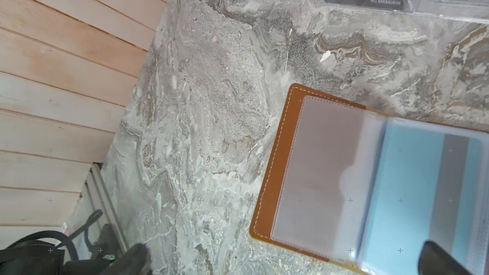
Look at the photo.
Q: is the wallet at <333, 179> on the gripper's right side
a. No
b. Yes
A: b
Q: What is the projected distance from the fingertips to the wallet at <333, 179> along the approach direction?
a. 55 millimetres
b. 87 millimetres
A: b
